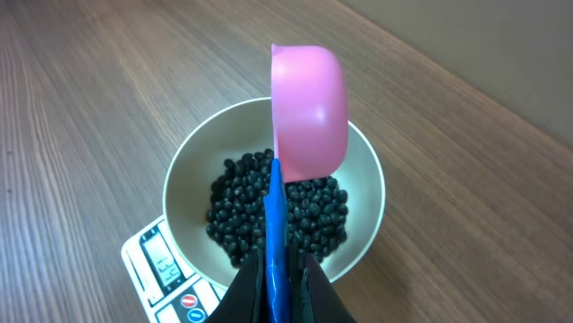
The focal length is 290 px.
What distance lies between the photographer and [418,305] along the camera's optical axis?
0.262 m

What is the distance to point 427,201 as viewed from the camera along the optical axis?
0.311 metres

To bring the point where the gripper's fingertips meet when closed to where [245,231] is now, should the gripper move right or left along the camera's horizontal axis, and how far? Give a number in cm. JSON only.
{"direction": "left", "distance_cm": 3.3}

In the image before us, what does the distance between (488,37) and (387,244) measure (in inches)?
10.97

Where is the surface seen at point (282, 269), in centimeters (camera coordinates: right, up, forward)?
(0.0, -2.9, 7.9)

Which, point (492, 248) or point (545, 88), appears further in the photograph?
point (545, 88)

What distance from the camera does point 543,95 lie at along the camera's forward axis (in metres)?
0.331

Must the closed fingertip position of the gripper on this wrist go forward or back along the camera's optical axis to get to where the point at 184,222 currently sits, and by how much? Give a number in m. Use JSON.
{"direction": "forward", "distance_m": 0.136}

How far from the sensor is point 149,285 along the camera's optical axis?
26.9 centimetres

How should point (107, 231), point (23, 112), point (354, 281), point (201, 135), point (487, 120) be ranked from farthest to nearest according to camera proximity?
point (23, 112) > point (487, 120) > point (107, 231) > point (354, 281) > point (201, 135)

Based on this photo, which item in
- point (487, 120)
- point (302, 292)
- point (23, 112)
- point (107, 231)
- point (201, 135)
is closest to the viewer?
point (302, 292)

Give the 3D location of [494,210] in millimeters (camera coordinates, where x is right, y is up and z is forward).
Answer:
(222, -52, 302)

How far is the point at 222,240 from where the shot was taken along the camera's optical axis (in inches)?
10.10

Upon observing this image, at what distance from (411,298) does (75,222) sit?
36.1 centimetres

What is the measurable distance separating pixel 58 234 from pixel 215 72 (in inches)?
11.13

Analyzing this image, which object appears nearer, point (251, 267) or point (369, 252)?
point (251, 267)

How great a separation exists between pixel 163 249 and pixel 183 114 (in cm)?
18.7

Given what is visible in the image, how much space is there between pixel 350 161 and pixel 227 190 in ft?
0.381

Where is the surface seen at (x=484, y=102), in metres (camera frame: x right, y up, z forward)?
(0.262, 0.076, 0.374)

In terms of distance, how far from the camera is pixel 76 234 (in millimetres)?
316

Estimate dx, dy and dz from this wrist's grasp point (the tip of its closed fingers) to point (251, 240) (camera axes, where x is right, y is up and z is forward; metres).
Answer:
(-0.028, -0.034, 0.159)

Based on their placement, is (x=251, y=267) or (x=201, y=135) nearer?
(x=251, y=267)

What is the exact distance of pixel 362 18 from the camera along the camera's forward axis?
1.566ft

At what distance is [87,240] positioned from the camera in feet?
1.021

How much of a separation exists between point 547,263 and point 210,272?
0.311 metres

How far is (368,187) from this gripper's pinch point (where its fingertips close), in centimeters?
15.7

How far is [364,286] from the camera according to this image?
0.896 ft
